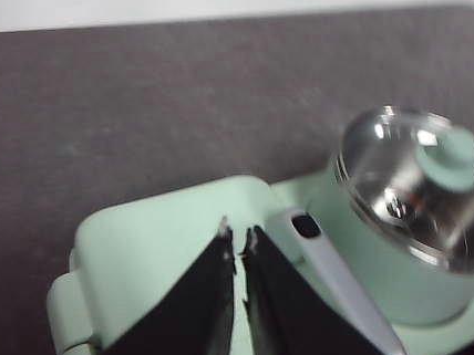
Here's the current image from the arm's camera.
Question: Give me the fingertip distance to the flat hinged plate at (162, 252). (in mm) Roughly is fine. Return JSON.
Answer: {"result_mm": 250}

